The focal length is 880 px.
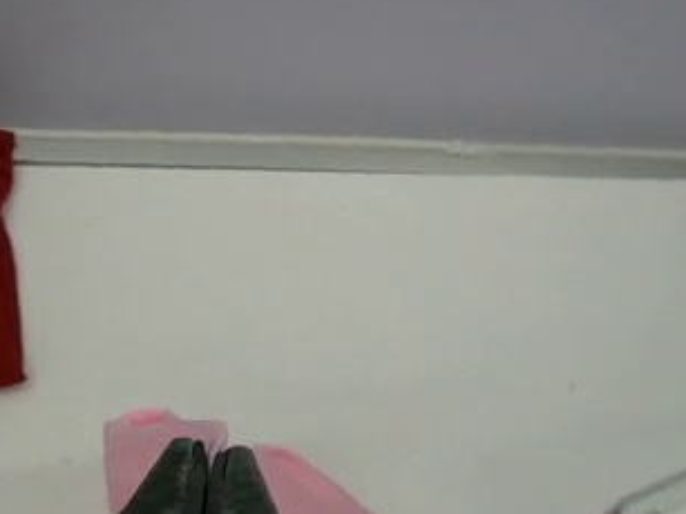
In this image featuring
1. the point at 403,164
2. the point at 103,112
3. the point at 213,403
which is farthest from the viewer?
the point at 403,164

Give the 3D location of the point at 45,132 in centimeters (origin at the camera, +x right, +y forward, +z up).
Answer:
(-23.9, 69.4, 9.9)

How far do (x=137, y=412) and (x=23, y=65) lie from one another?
0.886 ft

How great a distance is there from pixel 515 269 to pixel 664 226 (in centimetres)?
14.3

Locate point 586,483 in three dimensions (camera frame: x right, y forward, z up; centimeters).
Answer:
(16.9, 61.3, -15.8)

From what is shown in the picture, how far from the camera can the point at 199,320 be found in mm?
625

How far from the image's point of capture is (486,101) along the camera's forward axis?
728 mm

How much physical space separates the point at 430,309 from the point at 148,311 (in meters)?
0.210

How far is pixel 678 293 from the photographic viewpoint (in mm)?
717

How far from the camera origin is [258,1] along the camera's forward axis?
0.616m

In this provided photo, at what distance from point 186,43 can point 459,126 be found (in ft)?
0.787

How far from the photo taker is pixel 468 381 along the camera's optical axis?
2.098ft

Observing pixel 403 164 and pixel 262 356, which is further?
pixel 403 164

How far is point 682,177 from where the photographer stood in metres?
0.791

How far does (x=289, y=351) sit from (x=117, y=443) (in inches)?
5.47

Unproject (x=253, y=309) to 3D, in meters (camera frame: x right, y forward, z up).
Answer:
(-0.066, 0.639, -0.039)

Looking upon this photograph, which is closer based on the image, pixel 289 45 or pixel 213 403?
pixel 213 403

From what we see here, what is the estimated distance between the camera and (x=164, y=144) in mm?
708

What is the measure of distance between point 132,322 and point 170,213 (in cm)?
9.9

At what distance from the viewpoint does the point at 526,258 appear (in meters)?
0.709

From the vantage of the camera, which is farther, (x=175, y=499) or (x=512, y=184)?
(x=512, y=184)

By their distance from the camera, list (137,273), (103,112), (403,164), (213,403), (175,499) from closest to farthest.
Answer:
(175,499), (213,403), (137,273), (103,112), (403,164)

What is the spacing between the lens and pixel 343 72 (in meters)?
0.683
